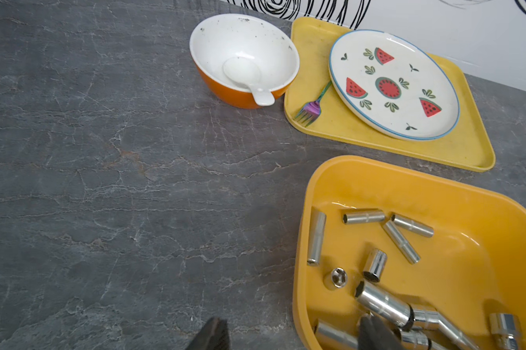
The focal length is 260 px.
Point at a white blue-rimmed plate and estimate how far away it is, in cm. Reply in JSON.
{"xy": [393, 86], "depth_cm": 39.6}
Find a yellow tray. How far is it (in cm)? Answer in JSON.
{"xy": [490, 266], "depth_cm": 29.1}
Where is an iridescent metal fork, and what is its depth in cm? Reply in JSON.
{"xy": [309, 112], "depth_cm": 33.1}
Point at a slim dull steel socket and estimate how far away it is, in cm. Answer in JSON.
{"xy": [388, 225], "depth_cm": 28.0}
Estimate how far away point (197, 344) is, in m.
0.076
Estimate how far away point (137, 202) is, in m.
0.240
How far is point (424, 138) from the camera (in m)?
0.339
